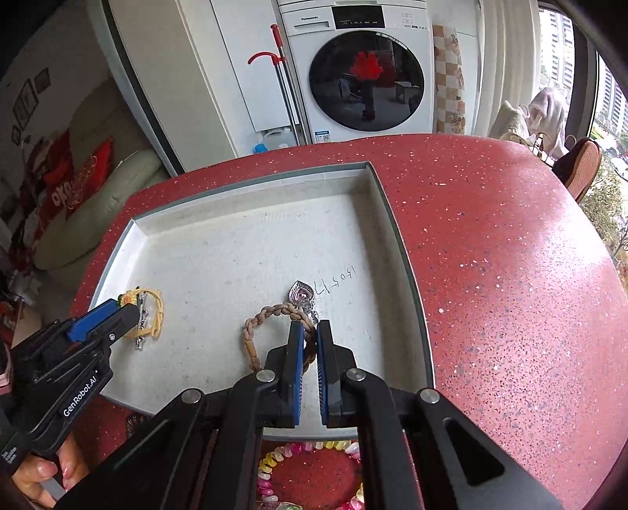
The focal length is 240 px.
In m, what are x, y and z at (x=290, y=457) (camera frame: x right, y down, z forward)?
(-0.010, 0.115, 0.113)

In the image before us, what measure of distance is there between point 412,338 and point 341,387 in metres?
0.074

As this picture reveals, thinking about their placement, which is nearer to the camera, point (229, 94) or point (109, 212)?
point (109, 212)

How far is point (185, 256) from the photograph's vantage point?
22.8 cm

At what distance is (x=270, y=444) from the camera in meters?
0.121

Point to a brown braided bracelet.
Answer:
(255, 337)

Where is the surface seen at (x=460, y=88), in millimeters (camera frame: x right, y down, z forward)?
(726, -849, 726)

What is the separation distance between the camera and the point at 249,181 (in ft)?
0.726

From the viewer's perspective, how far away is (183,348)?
0.167m

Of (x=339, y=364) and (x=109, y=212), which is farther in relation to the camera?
(x=109, y=212)

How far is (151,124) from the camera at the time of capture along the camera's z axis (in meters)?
0.689

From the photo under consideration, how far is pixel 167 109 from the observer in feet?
2.101

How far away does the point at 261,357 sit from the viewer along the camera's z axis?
15.2 centimetres

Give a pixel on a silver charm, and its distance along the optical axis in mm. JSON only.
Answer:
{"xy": [301, 293], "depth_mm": 168}

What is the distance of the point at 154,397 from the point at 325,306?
15.9 cm

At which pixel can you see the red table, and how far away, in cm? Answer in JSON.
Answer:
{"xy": [510, 275], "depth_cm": 14.8}

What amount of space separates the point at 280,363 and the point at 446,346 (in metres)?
0.115

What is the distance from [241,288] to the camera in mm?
189

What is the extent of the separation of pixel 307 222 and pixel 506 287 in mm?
185
